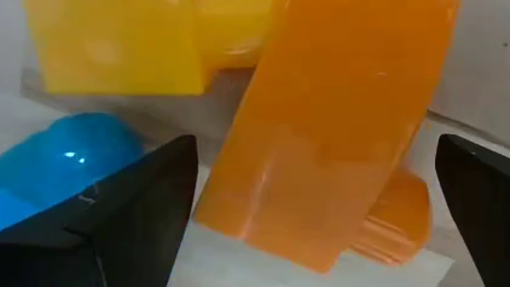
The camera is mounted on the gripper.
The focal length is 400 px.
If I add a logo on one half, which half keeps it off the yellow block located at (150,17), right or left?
Right.
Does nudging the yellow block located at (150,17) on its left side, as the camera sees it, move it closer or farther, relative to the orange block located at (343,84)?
Closer.
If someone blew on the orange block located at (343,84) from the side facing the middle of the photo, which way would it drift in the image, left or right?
Right.
